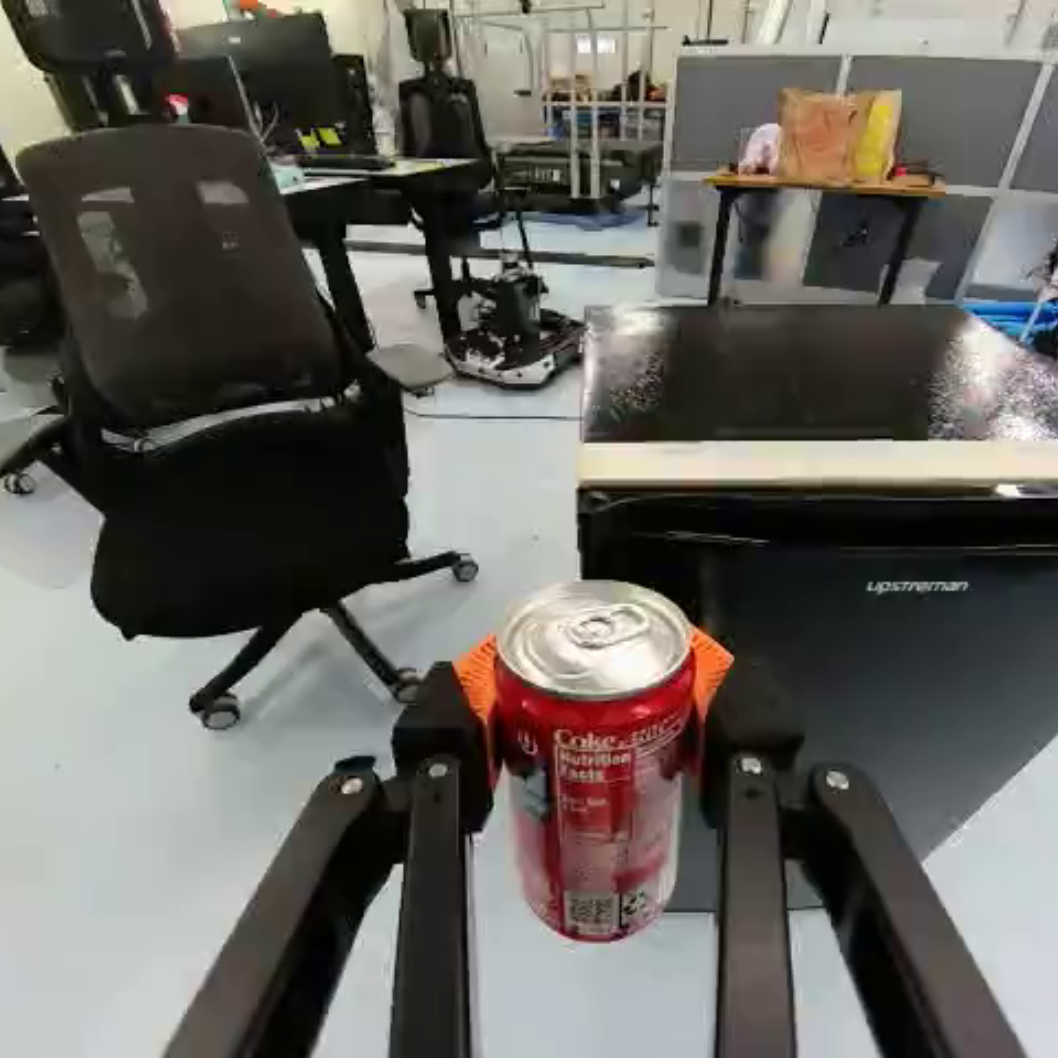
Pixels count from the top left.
The physical length of the red can at (x=594, y=774) comes to roughly 4.6 in.
The breadth of the red can at (x=594, y=774) is about 2.0 in.
Weighing the black chair at (x=234, y=373) against the black fridge at (x=929, y=660) for camera distance, the nearer is the black fridge.
